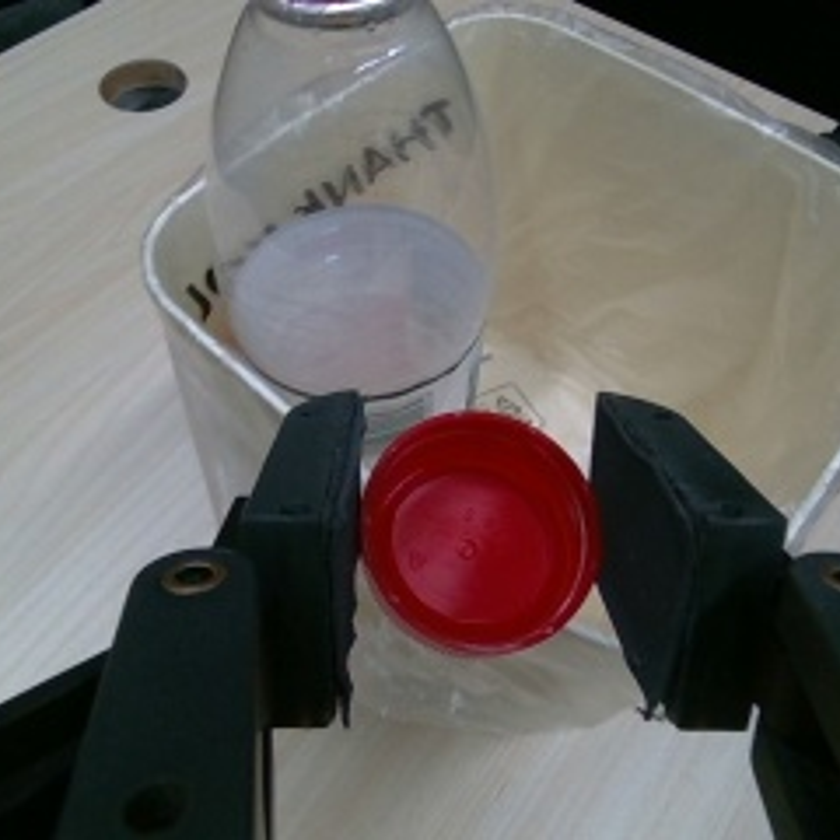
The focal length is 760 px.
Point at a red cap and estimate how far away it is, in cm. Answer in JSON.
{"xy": [477, 498], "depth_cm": 9.7}
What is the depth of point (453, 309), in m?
0.166
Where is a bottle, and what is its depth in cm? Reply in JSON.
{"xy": [348, 173], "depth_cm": 13.7}
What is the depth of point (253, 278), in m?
0.158
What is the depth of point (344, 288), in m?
0.153
